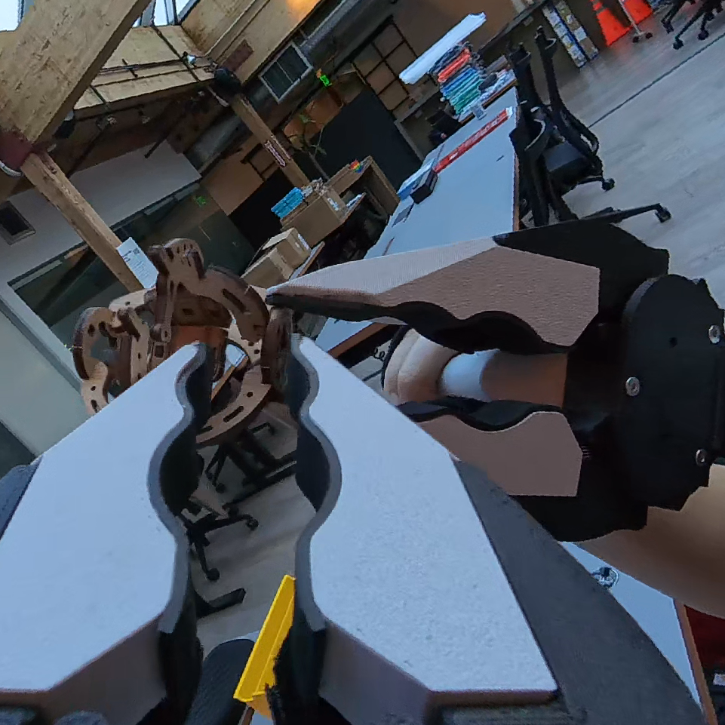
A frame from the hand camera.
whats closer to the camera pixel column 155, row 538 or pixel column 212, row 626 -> pixel column 155, row 538
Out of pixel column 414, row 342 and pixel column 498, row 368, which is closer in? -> pixel column 498, row 368
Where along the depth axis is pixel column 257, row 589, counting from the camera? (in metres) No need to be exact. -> about 2.77m
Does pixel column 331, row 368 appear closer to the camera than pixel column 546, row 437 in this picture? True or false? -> true
